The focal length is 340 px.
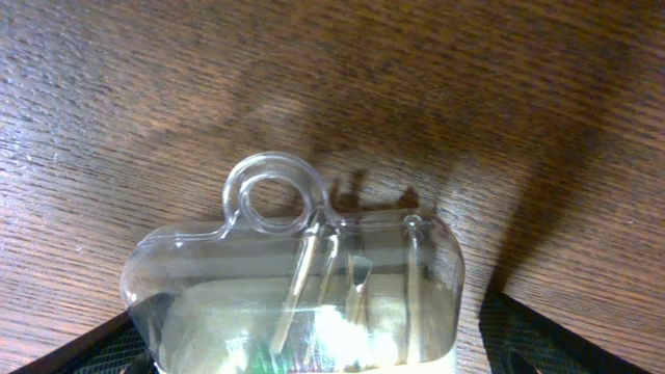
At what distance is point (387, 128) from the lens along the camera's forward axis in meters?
0.073

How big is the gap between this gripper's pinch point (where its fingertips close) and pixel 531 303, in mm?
58

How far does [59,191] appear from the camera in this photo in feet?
0.281

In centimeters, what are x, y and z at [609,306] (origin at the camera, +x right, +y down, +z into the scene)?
(8.0, 3.5, 9.5)

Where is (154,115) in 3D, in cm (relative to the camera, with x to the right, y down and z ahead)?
(-3.9, -1.6, 7.5)

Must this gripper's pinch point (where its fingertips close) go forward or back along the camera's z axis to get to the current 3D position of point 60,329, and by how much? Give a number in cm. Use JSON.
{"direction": "forward", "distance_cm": 1.7}

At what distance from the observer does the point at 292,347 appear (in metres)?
0.076

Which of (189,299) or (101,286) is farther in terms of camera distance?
(101,286)

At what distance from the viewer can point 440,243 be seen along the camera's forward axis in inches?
3.21

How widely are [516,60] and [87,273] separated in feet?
0.407

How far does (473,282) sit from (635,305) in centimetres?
4.7

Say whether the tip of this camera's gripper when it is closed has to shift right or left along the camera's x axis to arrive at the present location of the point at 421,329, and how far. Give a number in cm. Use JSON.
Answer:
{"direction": "right", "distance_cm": 2.1}

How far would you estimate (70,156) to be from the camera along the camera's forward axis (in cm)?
8.1

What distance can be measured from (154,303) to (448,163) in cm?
7.5

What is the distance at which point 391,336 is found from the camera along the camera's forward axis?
0.253ft

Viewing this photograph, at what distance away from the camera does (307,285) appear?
0.076 meters

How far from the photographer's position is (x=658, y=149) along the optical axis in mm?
73

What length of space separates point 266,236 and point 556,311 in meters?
0.086

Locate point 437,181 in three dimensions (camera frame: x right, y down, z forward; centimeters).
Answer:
(2.5, -0.1, 7.9)

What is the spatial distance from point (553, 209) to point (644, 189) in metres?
0.020

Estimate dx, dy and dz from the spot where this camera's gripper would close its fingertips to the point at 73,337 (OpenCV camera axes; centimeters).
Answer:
(-8.7, 1.7, 1.9)

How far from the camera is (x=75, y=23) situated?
0.218 ft

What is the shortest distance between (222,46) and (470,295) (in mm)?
90

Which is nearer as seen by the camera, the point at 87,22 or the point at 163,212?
the point at 87,22

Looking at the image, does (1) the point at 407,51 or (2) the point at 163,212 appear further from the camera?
(2) the point at 163,212
